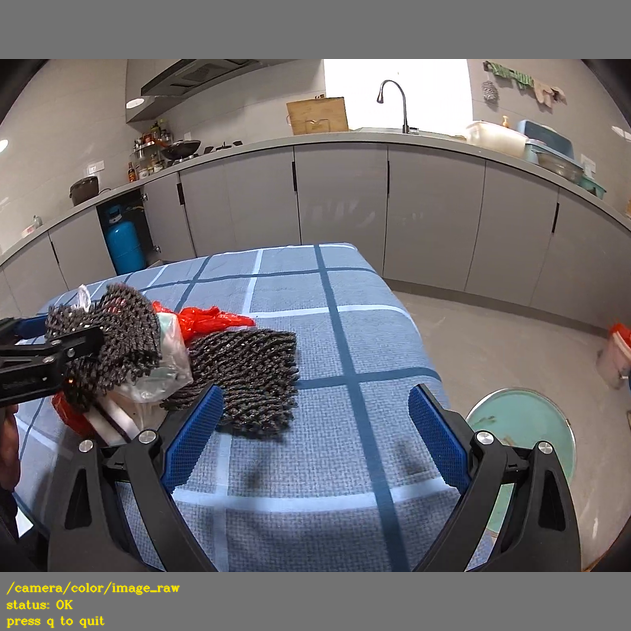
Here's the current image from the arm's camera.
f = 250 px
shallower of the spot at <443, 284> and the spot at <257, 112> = The spot at <443, 284>.
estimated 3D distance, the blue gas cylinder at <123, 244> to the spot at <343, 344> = 1.94 meters.
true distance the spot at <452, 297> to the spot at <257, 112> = 1.79 meters.
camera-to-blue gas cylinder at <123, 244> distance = 1.39 meters.
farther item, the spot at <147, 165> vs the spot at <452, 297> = The spot at <147, 165>.
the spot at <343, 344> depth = 0.24 meters.
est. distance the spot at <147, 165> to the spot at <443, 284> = 2.58 meters.
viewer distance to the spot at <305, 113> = 1.11 meters.
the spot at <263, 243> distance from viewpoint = 1.32 meters.
